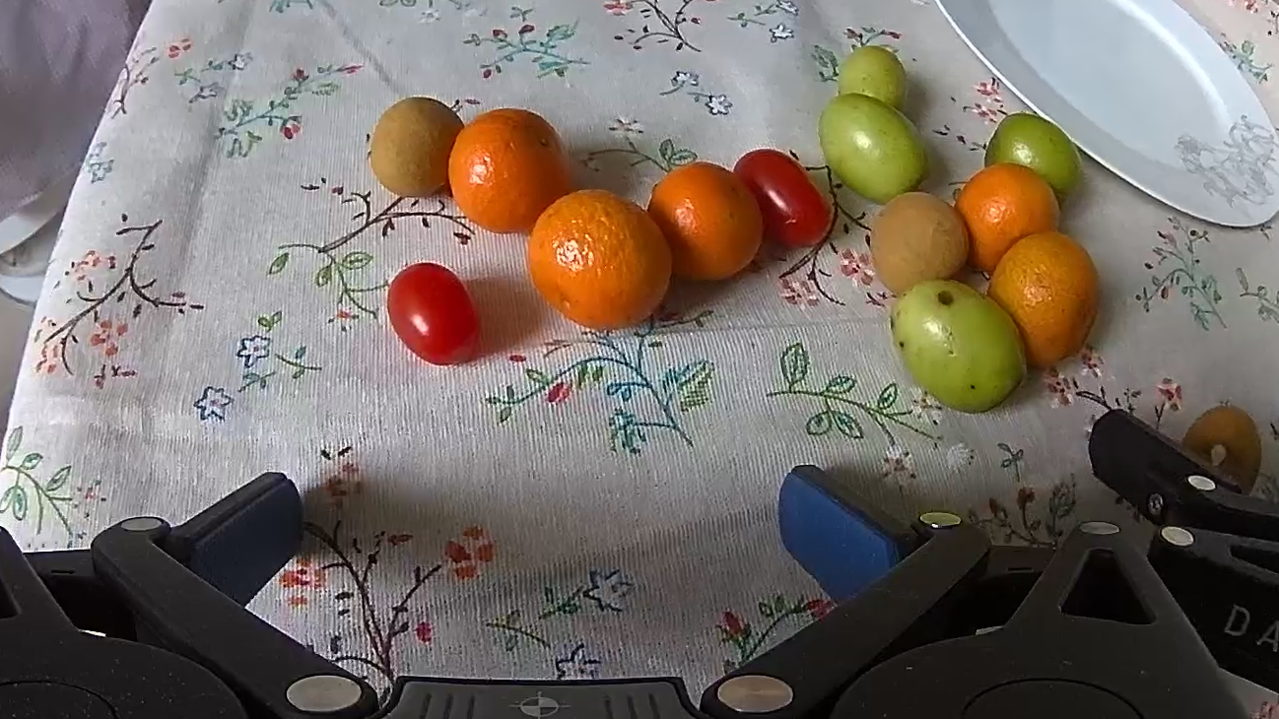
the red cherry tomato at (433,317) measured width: 1.9cm
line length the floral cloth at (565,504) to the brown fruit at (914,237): 10.8cm
